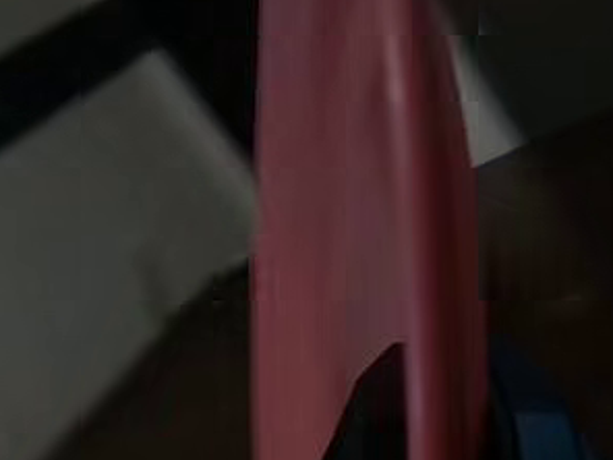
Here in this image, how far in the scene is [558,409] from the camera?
82 mm

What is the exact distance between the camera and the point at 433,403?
6.5 centimetres

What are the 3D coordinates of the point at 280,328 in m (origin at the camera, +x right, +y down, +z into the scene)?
(-0.006, 0.024, 0.208)

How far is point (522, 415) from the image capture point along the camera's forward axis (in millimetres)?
80

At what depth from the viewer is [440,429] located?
0.07m

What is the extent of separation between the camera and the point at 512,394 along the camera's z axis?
3.28 inches

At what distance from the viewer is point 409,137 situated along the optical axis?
0.07 metres

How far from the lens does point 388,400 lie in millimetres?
82

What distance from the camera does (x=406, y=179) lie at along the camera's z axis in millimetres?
68

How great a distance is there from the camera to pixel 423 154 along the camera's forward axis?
0.07m

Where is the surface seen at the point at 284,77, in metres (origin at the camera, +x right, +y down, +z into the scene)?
(-0.005, -0.035, 0.193)
